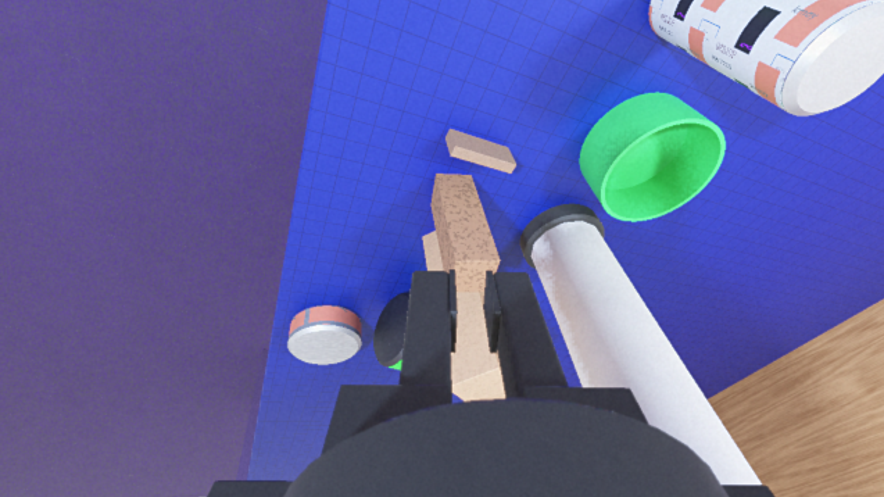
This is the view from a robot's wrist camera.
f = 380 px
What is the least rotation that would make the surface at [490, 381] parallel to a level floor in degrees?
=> 0
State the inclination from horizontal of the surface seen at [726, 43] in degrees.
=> 90
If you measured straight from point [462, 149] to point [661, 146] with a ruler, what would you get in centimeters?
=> 20.0
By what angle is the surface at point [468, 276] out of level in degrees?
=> 0
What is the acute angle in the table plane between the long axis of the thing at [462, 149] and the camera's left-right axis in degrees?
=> 23
